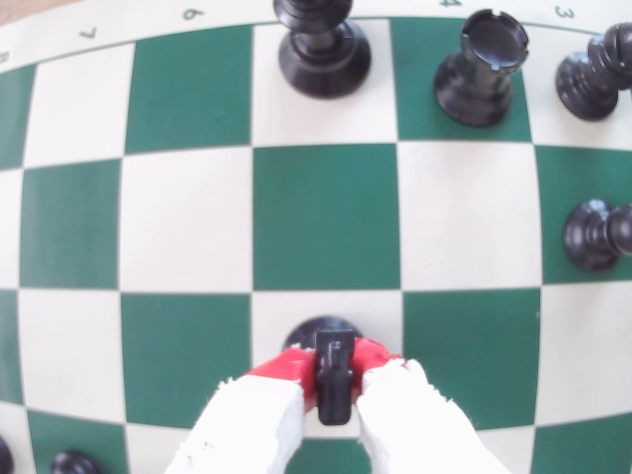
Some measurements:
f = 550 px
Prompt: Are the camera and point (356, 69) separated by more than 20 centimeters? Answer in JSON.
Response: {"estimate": false}

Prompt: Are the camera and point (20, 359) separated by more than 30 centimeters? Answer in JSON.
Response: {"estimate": false}

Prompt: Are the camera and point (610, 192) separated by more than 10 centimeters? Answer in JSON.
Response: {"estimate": true}

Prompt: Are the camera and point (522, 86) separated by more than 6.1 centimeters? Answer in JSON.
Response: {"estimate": true}

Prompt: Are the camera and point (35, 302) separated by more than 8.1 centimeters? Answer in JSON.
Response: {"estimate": true}

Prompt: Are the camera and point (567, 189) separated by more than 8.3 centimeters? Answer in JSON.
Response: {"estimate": true}

